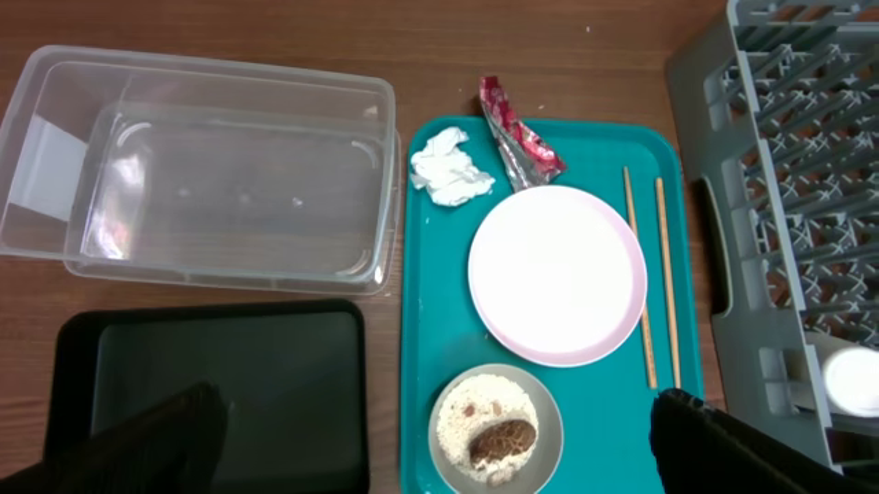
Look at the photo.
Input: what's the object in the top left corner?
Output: a clear plastic bin
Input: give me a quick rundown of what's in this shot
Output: A wooden table seen from above holds a teal tray with a plate, a bowl of food, chopsticks and some trash, with a clear plastic bin, a black tray and a grey dish rack around it.
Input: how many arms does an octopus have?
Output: An octopus has eight arms.
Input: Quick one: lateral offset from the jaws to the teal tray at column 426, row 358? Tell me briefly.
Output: Approximately 1.4 cm to the left.
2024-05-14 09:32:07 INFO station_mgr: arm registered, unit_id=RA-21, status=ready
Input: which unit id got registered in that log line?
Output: RA-21
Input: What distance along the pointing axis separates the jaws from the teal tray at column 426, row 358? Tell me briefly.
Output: The teal tray at column 426, row 358: 28.2 cm.
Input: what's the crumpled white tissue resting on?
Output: The crumpled white tissue is on the teal tray.
